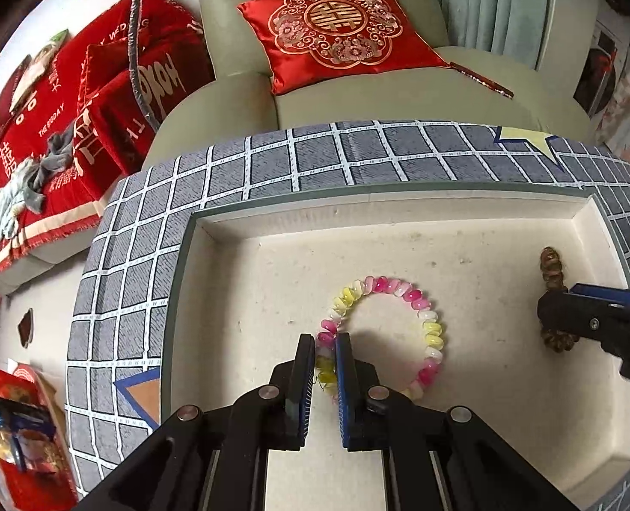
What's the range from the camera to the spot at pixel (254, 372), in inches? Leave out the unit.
5
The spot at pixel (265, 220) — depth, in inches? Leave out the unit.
6
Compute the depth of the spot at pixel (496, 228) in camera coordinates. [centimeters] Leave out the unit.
15
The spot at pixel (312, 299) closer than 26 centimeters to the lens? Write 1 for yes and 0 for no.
1
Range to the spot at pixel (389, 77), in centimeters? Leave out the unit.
44
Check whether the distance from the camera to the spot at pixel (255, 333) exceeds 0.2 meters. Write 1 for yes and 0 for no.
0
